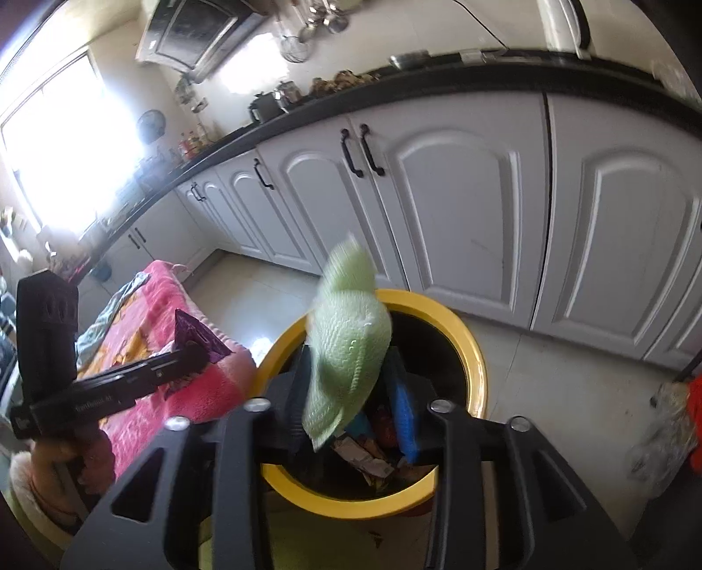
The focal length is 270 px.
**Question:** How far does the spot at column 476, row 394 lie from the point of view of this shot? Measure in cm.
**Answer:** roughly 21.0 centimeters

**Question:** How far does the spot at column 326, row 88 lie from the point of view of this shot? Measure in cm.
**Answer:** roughly 84.3 centimeters

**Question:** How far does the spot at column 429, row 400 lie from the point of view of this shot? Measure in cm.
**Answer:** roughly 8.3 centimeters

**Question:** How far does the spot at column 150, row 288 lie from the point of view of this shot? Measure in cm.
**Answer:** roughly 57.5 centimeters

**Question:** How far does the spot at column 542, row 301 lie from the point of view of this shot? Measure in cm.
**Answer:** roughly 52.5 centimeters

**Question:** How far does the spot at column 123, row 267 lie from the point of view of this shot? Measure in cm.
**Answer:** roughly 133.7 centimeters

